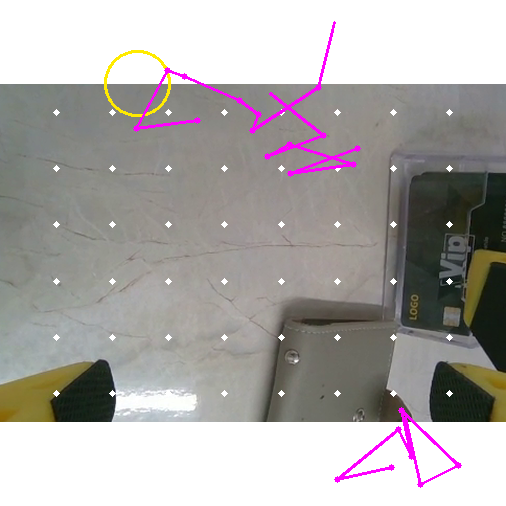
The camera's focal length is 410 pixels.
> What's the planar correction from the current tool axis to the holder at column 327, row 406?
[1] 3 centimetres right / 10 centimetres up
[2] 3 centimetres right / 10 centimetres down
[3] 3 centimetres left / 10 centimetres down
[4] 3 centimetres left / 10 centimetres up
[2]
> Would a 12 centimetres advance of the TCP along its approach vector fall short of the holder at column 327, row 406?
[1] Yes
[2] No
[2]
